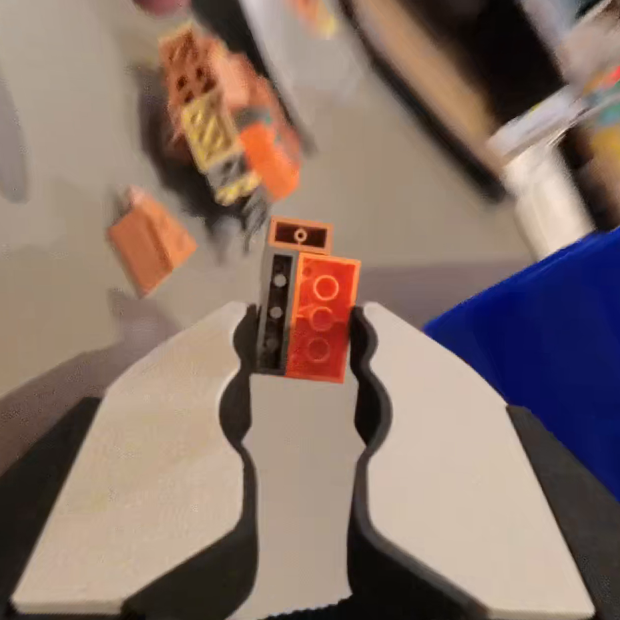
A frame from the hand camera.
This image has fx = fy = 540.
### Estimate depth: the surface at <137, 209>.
18.6 cm.

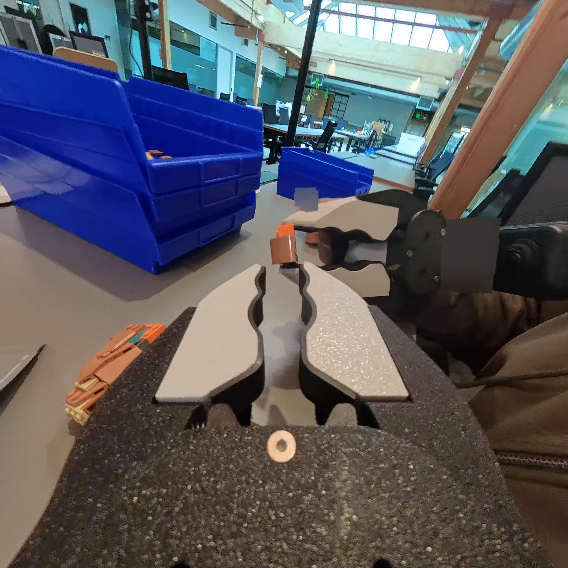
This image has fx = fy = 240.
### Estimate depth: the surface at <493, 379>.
19.4 cm.

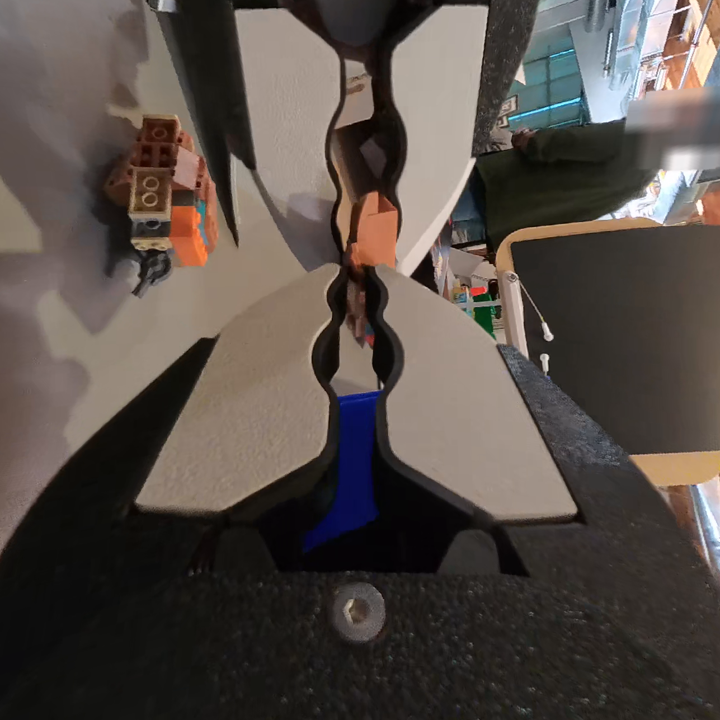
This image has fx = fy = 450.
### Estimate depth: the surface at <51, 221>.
17.8 cm.

